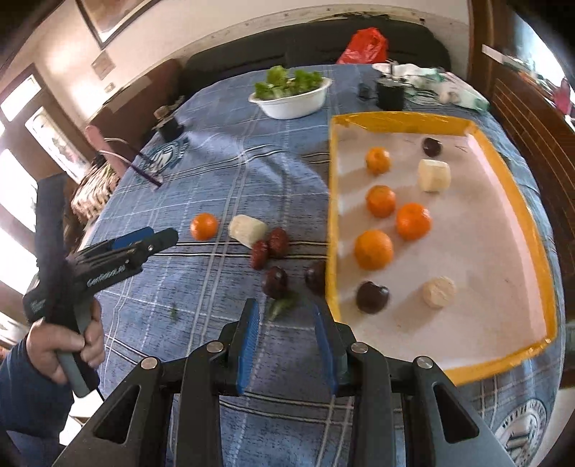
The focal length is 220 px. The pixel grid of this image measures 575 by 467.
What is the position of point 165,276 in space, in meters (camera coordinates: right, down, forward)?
(-0.158, 0.038, 0.262)

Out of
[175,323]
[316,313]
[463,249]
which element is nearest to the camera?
[316,313]

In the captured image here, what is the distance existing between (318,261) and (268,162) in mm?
171

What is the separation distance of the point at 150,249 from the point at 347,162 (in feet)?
0.841

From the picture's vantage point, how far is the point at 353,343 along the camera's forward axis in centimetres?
8.1

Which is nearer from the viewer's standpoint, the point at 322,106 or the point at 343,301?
the point at 343,301

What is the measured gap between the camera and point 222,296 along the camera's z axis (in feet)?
0.750

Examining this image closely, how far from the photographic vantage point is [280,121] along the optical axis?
353 mm

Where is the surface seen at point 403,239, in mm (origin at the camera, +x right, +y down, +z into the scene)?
(121, -8, 201)

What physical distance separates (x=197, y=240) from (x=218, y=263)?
0.044 m

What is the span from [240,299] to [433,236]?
214 millimetres

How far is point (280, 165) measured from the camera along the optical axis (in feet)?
0.953

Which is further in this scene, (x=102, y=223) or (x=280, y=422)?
(x=102, y=223)

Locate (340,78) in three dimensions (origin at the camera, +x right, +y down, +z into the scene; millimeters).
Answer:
(136, -411, 408)

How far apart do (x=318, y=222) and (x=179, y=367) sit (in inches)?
8.05

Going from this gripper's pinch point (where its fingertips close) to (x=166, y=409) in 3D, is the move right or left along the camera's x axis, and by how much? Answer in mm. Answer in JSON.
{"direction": "left", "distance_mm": 43}

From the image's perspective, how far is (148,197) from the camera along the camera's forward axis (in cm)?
36.4

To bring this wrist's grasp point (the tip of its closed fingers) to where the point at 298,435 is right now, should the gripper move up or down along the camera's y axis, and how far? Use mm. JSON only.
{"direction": "down", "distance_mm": 126}

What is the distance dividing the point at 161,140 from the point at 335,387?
63.2 cm

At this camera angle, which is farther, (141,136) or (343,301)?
(141,136)

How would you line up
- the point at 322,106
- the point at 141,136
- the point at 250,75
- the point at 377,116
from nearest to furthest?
the point at 377,116, the point at 322,106, the point at 250,75, the point at 141,136

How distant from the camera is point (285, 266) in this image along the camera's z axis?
0.227 metres

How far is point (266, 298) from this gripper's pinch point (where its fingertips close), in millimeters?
90

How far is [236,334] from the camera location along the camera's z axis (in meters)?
0.088

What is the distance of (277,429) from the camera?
0.145 metres

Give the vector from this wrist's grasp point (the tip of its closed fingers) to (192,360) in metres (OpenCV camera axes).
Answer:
(-0.035, 0.005, -0.060)

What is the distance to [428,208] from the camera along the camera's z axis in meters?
0.207
